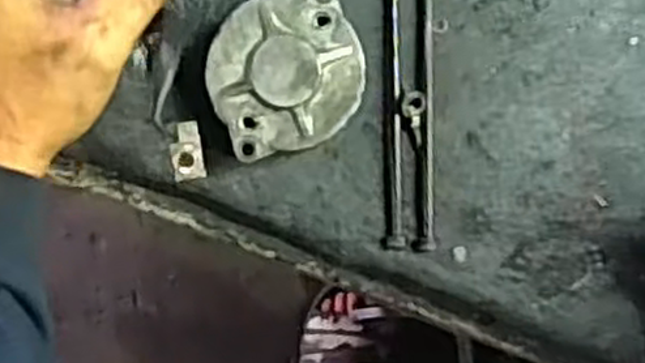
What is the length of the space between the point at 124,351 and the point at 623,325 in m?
0.921

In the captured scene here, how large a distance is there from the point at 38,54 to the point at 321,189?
8.30 inches

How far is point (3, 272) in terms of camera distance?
1.177 ft

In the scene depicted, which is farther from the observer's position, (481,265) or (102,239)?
(102,239)

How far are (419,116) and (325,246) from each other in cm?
8.6

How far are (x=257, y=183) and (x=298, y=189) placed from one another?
0.022 meters

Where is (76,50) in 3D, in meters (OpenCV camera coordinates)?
(-0.090, -0.048, 0.341)

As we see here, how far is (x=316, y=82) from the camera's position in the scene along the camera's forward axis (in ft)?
1.568

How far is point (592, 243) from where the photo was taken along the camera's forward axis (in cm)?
52.6

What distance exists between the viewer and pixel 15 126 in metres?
0.349

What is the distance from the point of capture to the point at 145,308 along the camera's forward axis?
1.323m

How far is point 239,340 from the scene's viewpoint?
1331 mm

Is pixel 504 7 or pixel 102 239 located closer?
pixel 504 7

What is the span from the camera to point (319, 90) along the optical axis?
0.478 meters

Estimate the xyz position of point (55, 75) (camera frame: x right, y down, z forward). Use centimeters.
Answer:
(-9.9, -3.9, 34.5)

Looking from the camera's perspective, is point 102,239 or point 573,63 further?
point 102,239

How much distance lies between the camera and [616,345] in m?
0.524

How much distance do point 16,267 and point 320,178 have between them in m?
0.197

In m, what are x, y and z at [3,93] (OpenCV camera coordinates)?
(-0.119, -0.033, 0.346)

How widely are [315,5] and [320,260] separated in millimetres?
146

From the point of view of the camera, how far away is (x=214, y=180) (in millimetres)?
513
